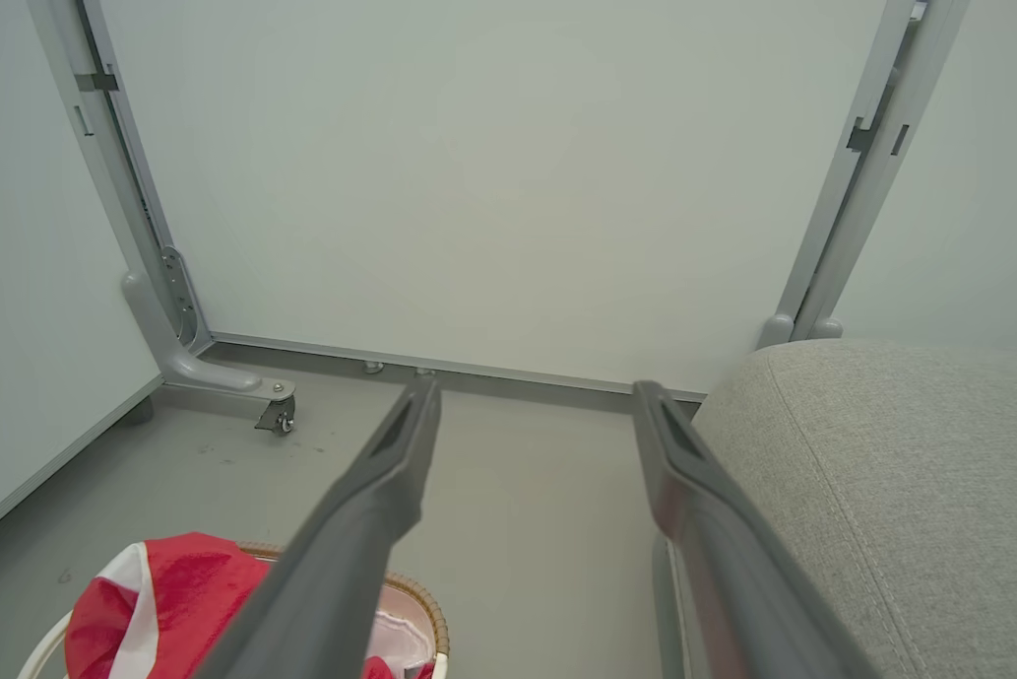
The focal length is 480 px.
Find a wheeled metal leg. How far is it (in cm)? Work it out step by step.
Location: (192, 373)
Opposite edges: (131, 309), (291, 428)
Size in the image = √((291 − 131)² + (428 − 309)²) = 199 px
Physical size ≈ 28.4 cm
Distance = focal length × physical size ÷ size in the image = 480 × 28.4 ÷ 199 = 68.5 cm
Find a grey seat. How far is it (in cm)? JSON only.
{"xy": [940, 466], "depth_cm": 28.8}
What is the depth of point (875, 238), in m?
0.620
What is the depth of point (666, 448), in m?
0.087
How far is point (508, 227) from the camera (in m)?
0.686
